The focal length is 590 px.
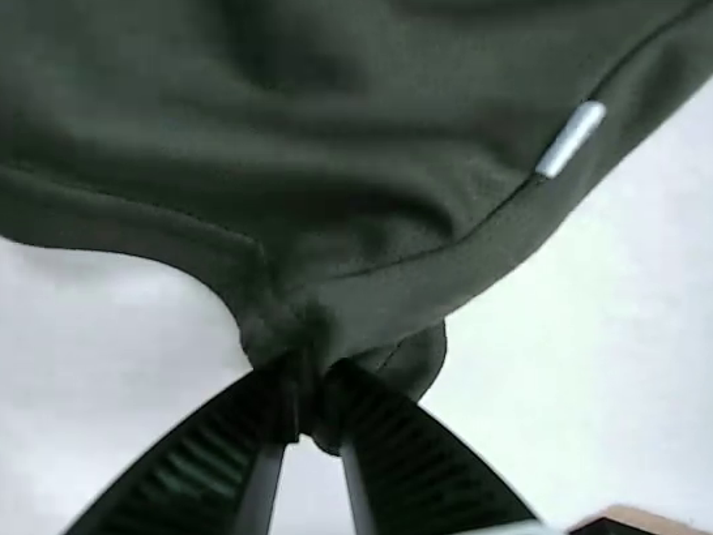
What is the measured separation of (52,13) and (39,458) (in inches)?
4.73

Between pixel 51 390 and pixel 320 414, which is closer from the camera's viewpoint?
pixel 320 414

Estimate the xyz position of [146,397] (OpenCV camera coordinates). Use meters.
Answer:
(-0.057, 0.035, 0.159)

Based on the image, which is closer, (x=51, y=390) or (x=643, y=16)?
(x=643, y=16)

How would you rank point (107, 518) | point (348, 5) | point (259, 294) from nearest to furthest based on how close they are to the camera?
point (107, 518) → point (348, 5) → point (259, 294)

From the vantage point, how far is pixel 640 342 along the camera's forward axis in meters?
0.152

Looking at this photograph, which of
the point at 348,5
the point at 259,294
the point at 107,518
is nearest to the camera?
the point at 107,518

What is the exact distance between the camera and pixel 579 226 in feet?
0.459

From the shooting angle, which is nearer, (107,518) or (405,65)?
(107,518)

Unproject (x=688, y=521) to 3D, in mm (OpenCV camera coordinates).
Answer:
(100, 76, 177)

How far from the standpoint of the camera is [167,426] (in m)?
0.163

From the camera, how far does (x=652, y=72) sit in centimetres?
12.1

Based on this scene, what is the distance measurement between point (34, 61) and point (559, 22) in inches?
4.17

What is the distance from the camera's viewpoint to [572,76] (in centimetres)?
12.3

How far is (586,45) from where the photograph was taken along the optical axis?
0.397 ft

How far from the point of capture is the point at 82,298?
5.78 inches

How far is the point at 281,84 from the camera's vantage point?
12.4 centimetres

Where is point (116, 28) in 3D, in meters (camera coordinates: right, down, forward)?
(-0.048, -0.048, 0.120)

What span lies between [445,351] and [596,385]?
0.042 meters

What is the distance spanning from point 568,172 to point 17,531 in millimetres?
188

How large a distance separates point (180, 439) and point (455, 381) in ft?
0.267

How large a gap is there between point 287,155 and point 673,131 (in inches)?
3.31

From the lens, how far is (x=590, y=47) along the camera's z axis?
0.121 meters
